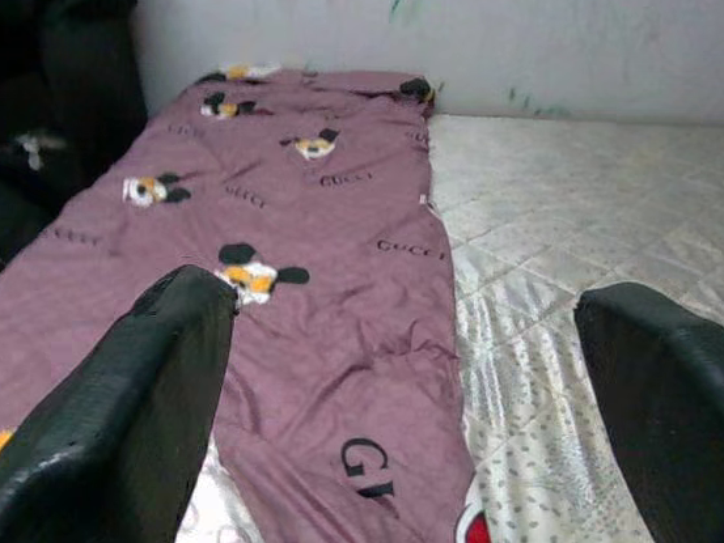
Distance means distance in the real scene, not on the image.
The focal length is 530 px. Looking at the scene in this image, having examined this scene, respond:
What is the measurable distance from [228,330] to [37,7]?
1.126 m

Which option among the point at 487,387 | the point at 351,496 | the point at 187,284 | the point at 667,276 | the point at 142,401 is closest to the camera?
the point at 142,401

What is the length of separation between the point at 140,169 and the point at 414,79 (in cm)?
65.5

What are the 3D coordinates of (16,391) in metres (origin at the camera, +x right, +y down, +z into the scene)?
(-0.348, 0.121, 0.546)

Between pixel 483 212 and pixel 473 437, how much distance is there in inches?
19.31

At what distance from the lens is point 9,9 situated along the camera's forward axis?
3.144 ft

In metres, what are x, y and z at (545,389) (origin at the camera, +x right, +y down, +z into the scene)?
(0.199, 0.128, 0.585)

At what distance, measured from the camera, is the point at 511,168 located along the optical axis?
43.12 inches

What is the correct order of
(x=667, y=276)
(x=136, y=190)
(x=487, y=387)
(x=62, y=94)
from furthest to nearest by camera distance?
(x=62, y=94) → (x=136, y=190) → (x=667, y=276) → (x=487, y=387)

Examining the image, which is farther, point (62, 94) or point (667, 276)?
point (62, 94)

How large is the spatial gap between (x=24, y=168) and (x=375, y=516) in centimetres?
112.0

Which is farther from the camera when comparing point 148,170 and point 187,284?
point 148,170

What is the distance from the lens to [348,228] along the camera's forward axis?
0.825 metres

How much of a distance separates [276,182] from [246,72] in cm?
51.3

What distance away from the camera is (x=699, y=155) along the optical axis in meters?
1.187

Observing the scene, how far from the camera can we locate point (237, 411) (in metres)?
0.522

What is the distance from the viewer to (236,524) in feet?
1.287

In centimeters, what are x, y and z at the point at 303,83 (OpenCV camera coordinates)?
(-14.1, -45.0, 129.1)

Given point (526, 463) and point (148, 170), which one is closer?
point (526, 463)

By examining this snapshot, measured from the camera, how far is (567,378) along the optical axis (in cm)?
60.0

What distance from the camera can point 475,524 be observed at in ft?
1.419

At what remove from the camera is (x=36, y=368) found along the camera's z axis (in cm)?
57.4

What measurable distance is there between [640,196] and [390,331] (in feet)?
2.104
